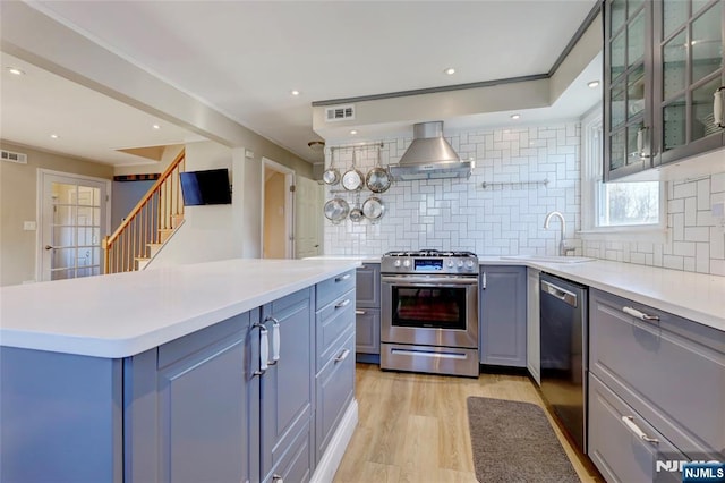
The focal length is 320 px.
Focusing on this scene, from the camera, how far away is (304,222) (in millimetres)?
5578

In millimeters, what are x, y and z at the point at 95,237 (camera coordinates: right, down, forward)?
(-4992, -74, 6012)

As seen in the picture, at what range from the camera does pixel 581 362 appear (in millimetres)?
1608

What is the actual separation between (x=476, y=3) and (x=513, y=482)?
2.60m

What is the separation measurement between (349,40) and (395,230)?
1874mm

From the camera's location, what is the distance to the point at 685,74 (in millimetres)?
1239

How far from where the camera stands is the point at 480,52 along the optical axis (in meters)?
2.44

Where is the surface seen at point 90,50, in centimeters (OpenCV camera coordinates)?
(-184, -129, 217)

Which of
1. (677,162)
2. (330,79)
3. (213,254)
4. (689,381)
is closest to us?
(689,381)

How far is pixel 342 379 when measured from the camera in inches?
70.9

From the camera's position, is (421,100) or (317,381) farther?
(421,100)

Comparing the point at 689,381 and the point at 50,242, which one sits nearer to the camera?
the point at 689,381

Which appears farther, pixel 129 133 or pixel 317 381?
pixel 129 133

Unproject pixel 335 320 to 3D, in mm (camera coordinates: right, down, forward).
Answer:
(-140, 413, 1686)

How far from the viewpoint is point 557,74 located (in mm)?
2598

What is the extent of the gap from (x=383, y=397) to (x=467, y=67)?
269 centimetres

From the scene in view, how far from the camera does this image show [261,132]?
4246mm

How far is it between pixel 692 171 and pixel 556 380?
1300 mm

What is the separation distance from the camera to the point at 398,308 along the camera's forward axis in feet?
9.36

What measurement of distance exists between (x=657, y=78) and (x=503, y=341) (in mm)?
2039

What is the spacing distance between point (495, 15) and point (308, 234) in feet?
14.2

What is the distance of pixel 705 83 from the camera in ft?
3.77

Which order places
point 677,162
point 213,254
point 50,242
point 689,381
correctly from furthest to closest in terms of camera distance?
point 50,242, point 213,254, point 677,162, point 689,381
